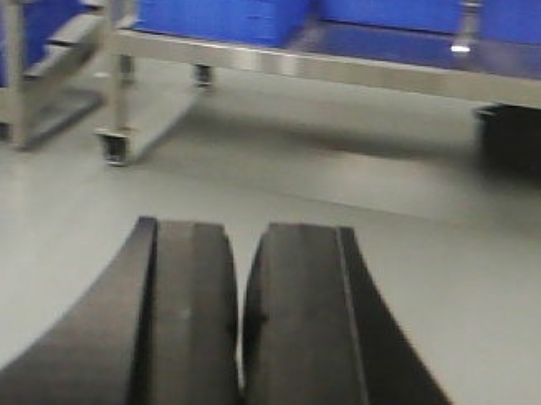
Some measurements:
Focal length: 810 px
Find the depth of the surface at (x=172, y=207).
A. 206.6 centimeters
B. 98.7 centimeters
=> A.
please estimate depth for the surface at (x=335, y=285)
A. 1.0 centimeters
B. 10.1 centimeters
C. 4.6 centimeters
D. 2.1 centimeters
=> B.
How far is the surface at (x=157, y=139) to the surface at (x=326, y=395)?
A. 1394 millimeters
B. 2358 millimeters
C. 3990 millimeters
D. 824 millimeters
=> B.
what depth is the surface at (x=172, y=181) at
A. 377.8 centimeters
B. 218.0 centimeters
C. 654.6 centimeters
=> B.
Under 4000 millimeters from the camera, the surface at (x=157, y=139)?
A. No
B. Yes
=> B.
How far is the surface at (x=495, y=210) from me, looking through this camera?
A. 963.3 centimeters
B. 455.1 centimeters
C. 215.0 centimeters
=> C.
